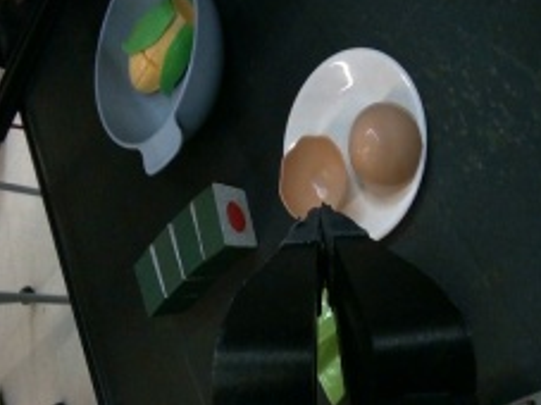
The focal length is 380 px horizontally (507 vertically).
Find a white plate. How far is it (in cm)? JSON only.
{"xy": [344, 84], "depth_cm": 27.5}
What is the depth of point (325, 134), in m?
0.282
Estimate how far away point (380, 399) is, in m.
0.071
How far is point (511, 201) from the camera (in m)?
0.213
